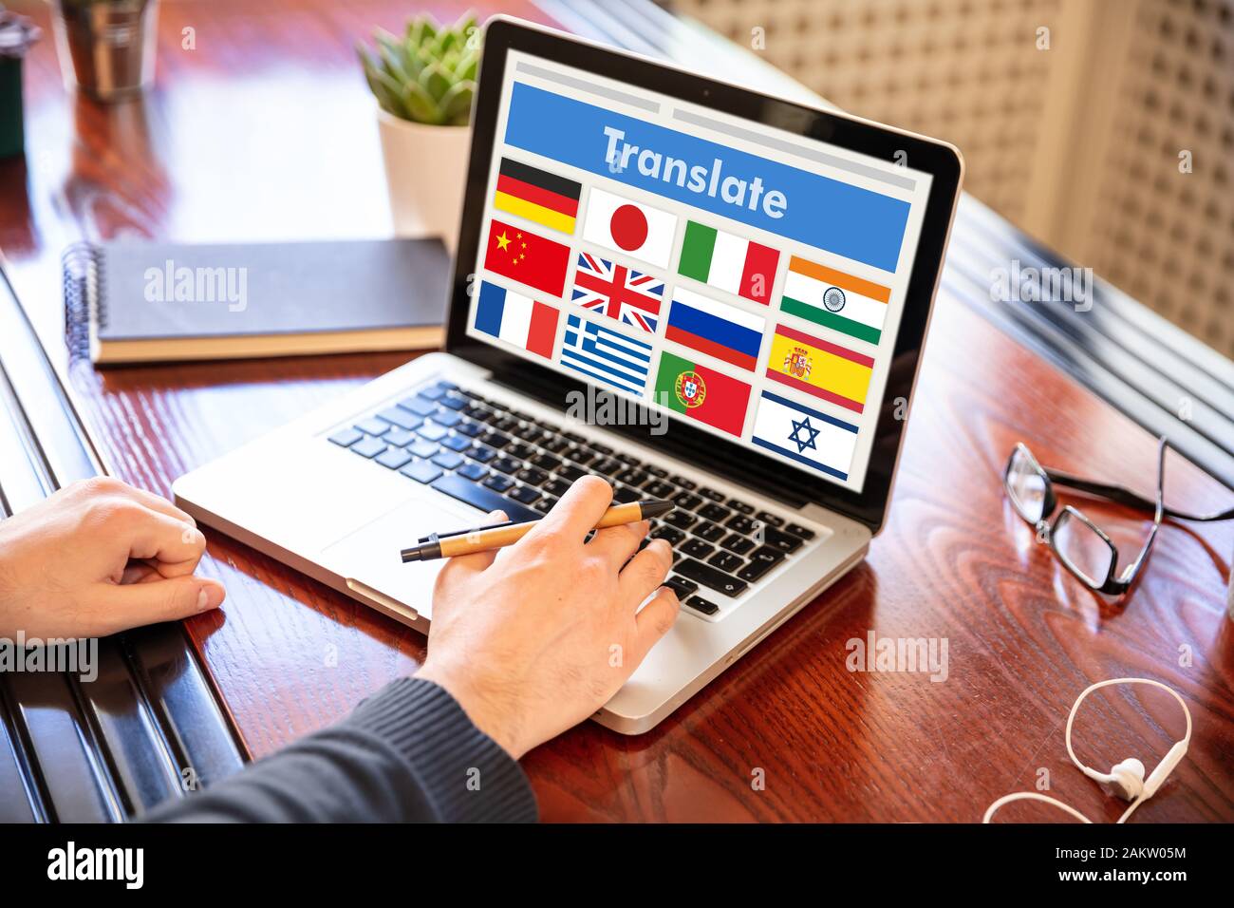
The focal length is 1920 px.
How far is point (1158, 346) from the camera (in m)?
1.23
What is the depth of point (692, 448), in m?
1.07
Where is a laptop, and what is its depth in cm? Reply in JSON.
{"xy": [637, 351], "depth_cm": 107.2}
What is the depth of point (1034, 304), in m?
1.28
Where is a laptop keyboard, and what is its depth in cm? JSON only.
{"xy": [551, 463], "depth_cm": 105.8}
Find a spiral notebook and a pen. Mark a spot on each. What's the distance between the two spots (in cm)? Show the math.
Spiral notebook: at (252, 299), depth ≈ 122.5 cm
Pen: at (516, 533), depth ≈ 95.4 cm
Difference in the image plane ≈ 22.9 cm
Depth difference = 122.5 - 95.4 = 27.1 cm
Total distance = sqrt(difference in the image plane^2 + depth difference^2) = sqrt(22.9^2 + 27.1^2) = 35.5 cm
